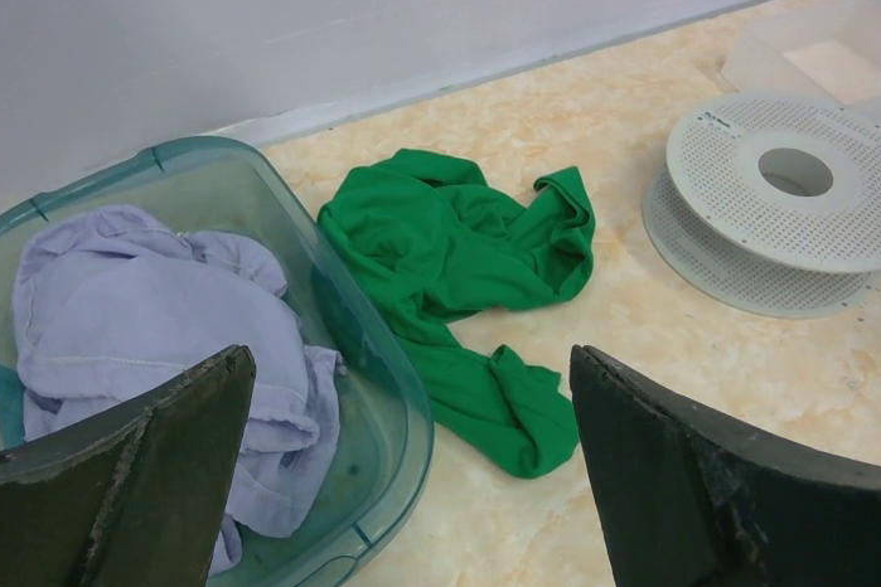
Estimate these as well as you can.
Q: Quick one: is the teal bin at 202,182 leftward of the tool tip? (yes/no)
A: yes
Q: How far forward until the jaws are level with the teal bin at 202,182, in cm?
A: The axial distance from the jaws to the teal bin at 202,182 is 29.0 centimetres.
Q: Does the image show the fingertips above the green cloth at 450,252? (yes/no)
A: No.
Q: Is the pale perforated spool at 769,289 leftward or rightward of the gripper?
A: From the hand's current position, the pale perforated spool at 769,289 is to the right.
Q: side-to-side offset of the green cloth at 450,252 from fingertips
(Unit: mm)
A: In the left-right direction, the green cloth at 450,252 is displaced from the claw by 32 millimetres to the right.
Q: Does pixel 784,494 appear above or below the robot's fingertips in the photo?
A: Pixel 784,494 appears below the robot's fingertips in the photo.
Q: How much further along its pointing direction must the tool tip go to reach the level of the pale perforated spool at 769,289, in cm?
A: Moving straight along its axis, the tool tip reaches the level of the pale perforated spool at 769,289 after 20.8 centimetres.
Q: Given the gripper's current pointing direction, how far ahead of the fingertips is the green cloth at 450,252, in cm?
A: The approach depth from the fingertips to the green cloth at 450,252 is about 21.7 centimetres.
